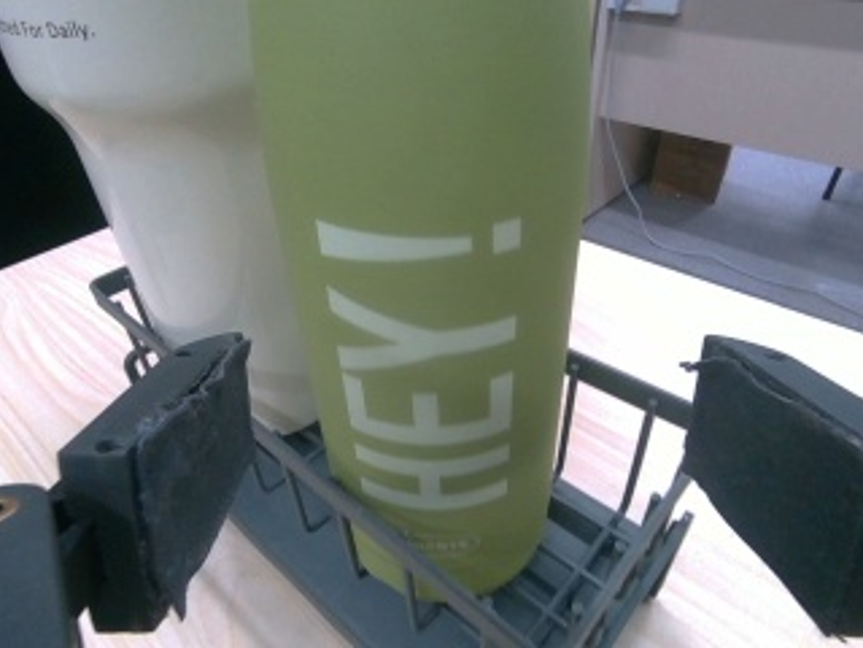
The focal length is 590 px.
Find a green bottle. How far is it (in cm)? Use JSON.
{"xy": [424, 93], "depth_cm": 9.2}
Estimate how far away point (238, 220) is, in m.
0.18
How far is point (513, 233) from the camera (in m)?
0.11
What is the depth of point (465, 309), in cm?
11.4
